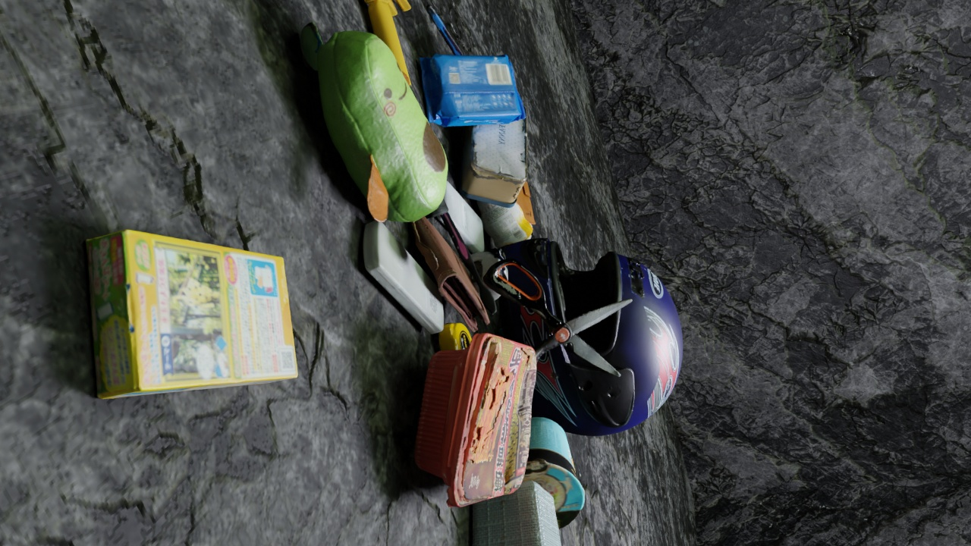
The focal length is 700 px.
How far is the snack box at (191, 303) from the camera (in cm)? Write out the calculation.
Endpoints: (89, 311), (290, 311)
Physical size ≈ 12.2 cm
Size in the image = 290 - 89 = 201 px
Depth = focal length * physical size / size in the image = 700 * 12.2 / 201 = 42.5 cm
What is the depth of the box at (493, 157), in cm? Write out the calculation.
Endpoints: (494, 123), (494, 205)
Physical size ≈ 11.7 cm
Size in the image = 205 - 123 = 82 px
Depth = focal length * physical size / size in the image = 700 * 11.7 / 82 = 99.9 cm
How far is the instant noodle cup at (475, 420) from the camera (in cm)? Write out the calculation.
Endpoints: (483, 333), (466, 506)
Physical size ≈ 17.8 cm
Size in the image = sqrt((483 - 466)^2 + (506 - 333)^2) = 174 px
Depth = focal length * physical size / size in the image = 700 * 17.8 / 174 = 71.6 cm
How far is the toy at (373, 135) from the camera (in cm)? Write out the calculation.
Endpoints: (309, 23), (409, 223)
Physical size ≈ 21.6 cm
Size in the image = sqrt((409 - 309)^2 + (223 - 23)^2) = 224 px
Depth = focal length * physical size / size in the image = 700 * 21.6 / 224 = 67.5 cm
